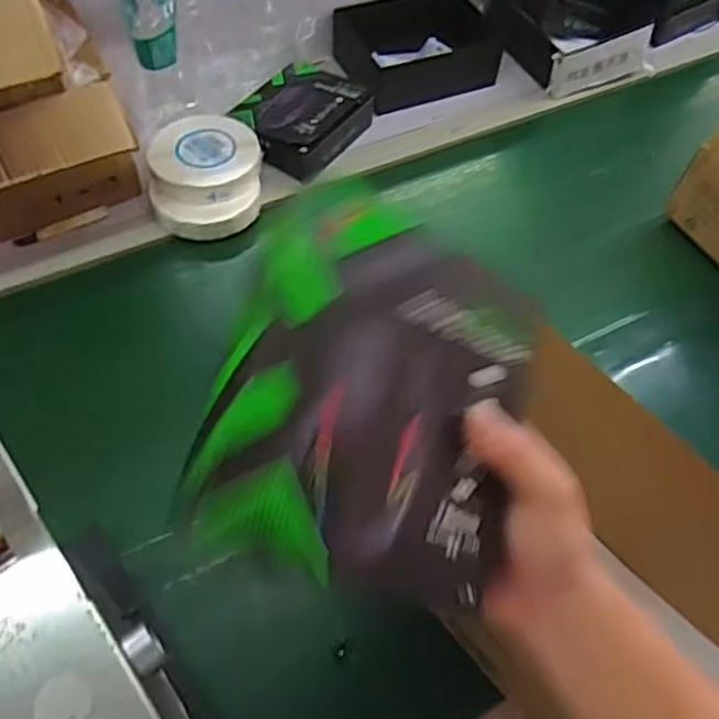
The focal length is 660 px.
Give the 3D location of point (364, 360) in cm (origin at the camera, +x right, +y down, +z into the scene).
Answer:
(0.2, 0.0, 32.9)

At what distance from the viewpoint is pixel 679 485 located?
58.2 cm

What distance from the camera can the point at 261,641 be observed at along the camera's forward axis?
672 millimetres

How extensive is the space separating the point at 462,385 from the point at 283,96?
2.616 feet

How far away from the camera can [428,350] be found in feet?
1.14

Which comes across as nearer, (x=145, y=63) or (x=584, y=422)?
(x=584, y=422)

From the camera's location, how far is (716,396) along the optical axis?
838mm

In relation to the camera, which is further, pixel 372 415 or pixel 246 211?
pixel 246 211

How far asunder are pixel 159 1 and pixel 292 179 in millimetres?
287

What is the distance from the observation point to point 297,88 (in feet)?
3.35

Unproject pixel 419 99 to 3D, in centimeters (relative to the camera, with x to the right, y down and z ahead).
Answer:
(10.0, -43.6, 111.2)

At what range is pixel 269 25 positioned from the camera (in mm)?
1051

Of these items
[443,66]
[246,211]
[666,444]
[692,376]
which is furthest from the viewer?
[443,66]

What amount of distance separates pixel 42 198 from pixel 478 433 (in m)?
0.78

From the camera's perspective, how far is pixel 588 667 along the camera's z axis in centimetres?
34.6

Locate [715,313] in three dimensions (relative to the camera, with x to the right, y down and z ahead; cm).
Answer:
(49.2, -6.3, 91.8)

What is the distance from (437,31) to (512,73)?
0.500ft

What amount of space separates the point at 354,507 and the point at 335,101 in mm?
828

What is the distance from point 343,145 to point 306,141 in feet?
0.26

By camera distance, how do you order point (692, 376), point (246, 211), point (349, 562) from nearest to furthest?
point (349, 562) < point (692, 376) < point (246, 211)

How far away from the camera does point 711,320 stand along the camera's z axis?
915mm

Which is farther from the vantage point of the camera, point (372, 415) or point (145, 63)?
point (145, 63)

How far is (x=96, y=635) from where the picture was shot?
37.9 centimetres
